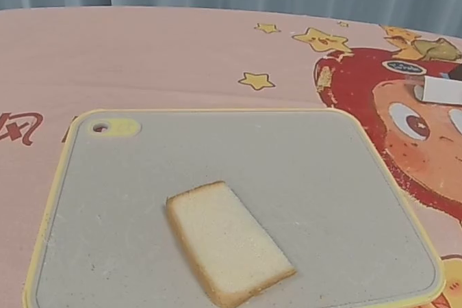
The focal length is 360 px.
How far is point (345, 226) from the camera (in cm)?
23.3
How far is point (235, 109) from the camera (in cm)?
33.3
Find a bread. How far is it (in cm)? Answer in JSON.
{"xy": [232, 254], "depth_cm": 19.9}
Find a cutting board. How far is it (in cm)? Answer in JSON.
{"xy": [109, 273], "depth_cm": 19.8}
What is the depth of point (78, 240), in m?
0.21
